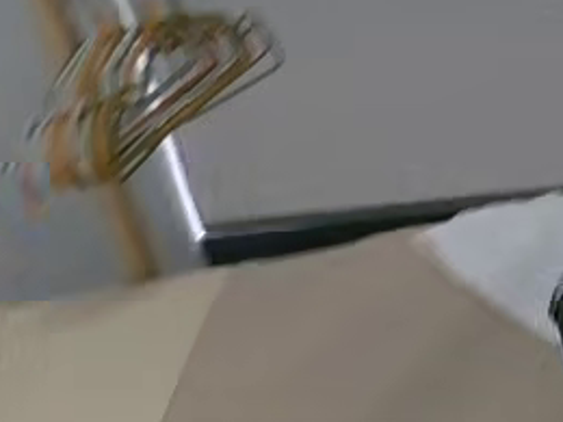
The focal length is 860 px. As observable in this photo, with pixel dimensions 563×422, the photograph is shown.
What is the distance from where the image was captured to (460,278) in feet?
2.09

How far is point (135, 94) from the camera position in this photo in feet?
2.42

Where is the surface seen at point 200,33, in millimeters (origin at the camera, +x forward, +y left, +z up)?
(847, 82, 174)

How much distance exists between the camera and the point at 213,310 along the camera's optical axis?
699mm

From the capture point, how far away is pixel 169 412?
56.2 centimetres

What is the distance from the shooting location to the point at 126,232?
2.655 feet

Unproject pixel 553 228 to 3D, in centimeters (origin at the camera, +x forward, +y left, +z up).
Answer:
(67.0, -20.4, -1.4)

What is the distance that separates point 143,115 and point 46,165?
9.7cm

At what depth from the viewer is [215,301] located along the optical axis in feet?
2.35

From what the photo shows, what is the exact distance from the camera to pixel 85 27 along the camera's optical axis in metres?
0.79

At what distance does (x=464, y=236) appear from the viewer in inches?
27.53

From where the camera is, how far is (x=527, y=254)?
64.6 centimetres

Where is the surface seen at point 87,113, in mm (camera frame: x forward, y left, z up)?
(703, 162, 81)
